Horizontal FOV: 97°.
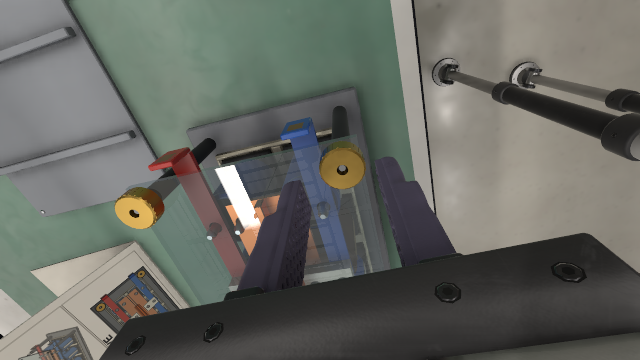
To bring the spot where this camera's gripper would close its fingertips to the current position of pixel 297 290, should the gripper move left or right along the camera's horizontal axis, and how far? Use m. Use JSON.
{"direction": "left", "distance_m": 0.017}

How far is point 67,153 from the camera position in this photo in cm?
30.9

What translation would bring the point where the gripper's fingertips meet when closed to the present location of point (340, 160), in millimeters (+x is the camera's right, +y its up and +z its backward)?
(0, 14, -10)

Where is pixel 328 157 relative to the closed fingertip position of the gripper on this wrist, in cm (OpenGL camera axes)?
(-0.7, 1.6, -1.0)

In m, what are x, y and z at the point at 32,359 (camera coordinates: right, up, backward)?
(-0.305, -0.190, -0.301)

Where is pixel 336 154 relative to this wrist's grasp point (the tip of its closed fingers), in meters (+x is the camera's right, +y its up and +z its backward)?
(-0.002, 0.017, -0.009)

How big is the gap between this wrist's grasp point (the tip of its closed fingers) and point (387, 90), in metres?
0.163

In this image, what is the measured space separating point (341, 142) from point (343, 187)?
0.088ft

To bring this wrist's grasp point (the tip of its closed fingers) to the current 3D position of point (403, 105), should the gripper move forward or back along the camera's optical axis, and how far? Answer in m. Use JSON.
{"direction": "forward", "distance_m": 0.131}

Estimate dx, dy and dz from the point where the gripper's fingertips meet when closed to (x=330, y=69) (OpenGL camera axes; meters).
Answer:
(-0.001, 0.108, -0.118)

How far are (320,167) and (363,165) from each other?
0.025m

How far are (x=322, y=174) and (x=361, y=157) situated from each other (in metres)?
0.025

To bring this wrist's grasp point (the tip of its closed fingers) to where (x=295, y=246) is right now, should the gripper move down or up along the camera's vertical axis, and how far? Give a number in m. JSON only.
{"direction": "down", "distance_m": 0.024}

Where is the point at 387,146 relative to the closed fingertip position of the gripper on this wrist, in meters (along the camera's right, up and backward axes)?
(0.061, 0.039, -0.152)

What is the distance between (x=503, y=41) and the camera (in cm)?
98.9

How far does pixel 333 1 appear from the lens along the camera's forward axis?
245 mm

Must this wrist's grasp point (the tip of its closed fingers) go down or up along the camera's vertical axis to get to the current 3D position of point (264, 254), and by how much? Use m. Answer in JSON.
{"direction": "down", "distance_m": 0.024}

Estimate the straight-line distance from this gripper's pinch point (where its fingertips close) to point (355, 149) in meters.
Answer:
0.024

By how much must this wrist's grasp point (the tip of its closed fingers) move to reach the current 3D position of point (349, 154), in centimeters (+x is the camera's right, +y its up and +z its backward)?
(0.5, 1.7, -0.8)

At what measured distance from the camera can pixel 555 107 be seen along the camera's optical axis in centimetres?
50.8
